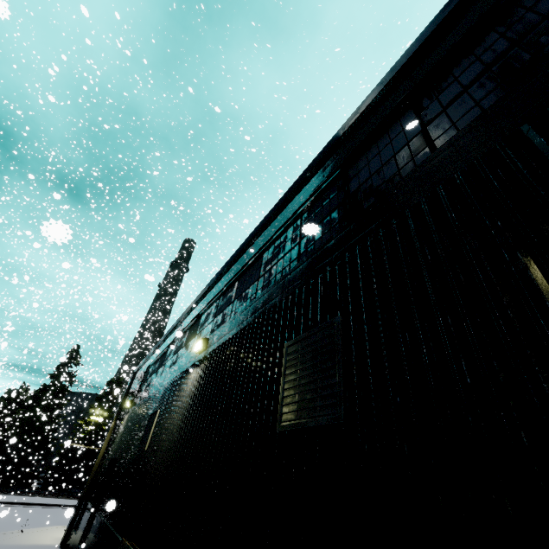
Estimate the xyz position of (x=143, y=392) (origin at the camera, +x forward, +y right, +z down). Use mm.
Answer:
(11677, -5508, 4960)

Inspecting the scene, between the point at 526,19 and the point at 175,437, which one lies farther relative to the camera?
the point at 175,437

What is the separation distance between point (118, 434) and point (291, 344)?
13.4m

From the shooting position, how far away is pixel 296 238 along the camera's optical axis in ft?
16.9

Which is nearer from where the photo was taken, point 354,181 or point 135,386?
point 354,181

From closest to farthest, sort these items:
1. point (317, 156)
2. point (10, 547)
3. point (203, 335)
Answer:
point (317, 156) < point (203, 335) < point (10, 547)

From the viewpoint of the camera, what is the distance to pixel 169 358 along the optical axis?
10.7 m

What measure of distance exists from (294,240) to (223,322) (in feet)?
9.59

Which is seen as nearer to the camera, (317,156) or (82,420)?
(317,156)

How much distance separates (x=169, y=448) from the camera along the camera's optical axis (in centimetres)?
584

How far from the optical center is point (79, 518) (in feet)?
40.8

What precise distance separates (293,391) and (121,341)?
9000 millimetres

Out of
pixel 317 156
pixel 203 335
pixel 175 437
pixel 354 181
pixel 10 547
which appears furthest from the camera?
pixel 10 547

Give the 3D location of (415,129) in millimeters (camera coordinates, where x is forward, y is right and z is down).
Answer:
(3443, 1755, -1809)

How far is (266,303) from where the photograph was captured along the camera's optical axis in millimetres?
4692

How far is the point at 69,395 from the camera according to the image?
164 feet

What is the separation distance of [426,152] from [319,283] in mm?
1906

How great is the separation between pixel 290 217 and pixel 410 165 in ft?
8.67

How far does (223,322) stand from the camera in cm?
684

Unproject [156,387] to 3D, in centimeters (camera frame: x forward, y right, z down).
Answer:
(971, -412, 397)

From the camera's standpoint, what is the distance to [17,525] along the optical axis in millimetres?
16601

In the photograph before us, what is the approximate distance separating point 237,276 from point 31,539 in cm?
1679

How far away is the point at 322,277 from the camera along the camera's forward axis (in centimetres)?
356
